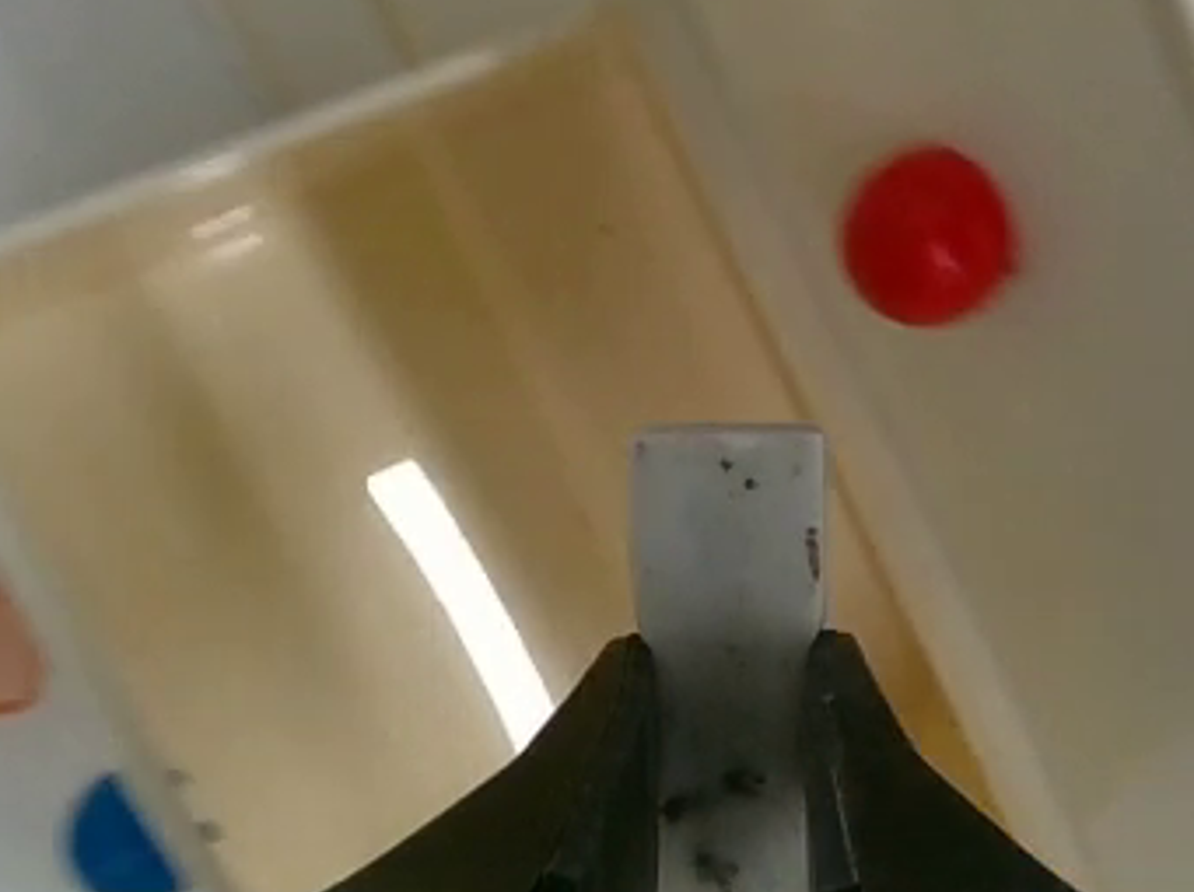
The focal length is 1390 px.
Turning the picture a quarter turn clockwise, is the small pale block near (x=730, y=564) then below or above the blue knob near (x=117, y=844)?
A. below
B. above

A

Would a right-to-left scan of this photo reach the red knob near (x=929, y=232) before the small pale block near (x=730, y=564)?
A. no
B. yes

B

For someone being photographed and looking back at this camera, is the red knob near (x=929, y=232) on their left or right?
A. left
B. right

A

